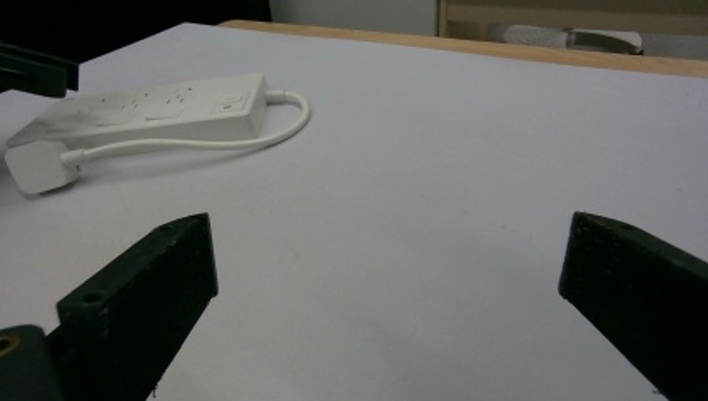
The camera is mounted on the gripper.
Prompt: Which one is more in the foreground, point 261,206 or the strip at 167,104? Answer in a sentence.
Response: The nearer one is point 261,206.

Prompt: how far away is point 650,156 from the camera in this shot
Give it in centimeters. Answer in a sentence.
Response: It's roughly 23.0 cm from the lens.

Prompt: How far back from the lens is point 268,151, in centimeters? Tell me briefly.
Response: Roughly 28.9 cm.

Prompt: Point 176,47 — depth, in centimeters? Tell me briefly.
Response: Maybe 53.1 cm.

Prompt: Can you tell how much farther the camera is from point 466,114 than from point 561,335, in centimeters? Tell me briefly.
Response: About 14.2 cm further away.

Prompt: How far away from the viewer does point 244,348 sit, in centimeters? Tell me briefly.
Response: 16.5 cm or so.

